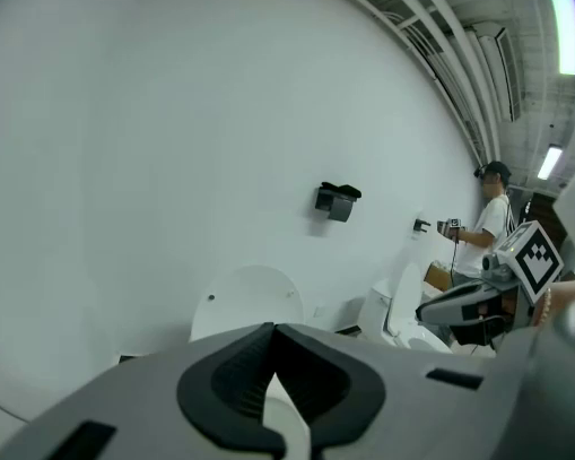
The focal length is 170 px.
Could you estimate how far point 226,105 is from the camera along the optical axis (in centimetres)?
60.0

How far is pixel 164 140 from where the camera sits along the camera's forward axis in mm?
532

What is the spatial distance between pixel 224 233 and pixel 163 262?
29.9 centimetres

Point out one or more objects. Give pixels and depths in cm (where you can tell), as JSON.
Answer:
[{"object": "person", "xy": [490, 210]}, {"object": "raised lid", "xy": [244, 298], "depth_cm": 47.4}]

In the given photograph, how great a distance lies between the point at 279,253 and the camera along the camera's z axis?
33.57 inches

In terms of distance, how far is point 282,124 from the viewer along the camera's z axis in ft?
2.353

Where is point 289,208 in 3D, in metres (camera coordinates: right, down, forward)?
(0.011, -0.104, 0.822)

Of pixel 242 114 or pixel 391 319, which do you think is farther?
pixel 391 319

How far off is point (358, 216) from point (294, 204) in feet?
1.522

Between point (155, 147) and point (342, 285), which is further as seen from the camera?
point (342, 285)

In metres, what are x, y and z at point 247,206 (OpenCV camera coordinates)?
(-0.172, -0.105, 0.733)

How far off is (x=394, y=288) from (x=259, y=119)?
46.41 inches

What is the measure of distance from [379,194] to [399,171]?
302 millimetres

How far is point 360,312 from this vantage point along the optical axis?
108.9 cm

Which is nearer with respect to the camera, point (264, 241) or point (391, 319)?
point (264, 241)

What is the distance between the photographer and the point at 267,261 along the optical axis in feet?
2.724

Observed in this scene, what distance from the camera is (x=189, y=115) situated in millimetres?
549

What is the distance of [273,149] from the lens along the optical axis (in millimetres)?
727
